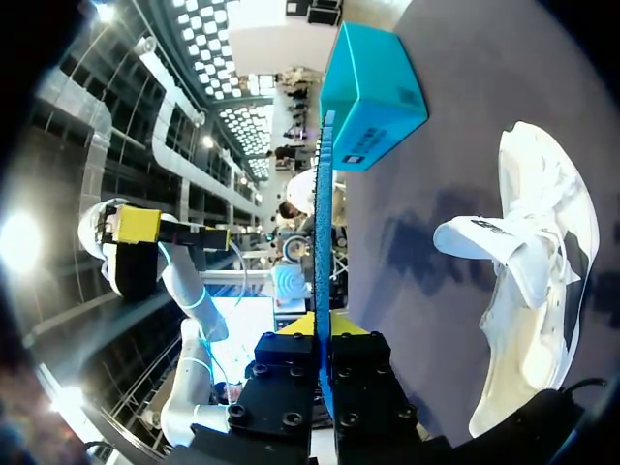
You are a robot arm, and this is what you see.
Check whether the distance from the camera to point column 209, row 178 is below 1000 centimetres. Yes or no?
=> Yes
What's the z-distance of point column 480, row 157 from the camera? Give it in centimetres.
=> 20.4 centimetres
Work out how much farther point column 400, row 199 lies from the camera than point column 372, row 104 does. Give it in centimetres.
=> 16.1 centimetres
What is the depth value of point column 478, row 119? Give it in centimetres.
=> 18.7 centimetres
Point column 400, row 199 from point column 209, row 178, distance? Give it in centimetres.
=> 763.1 centimetres
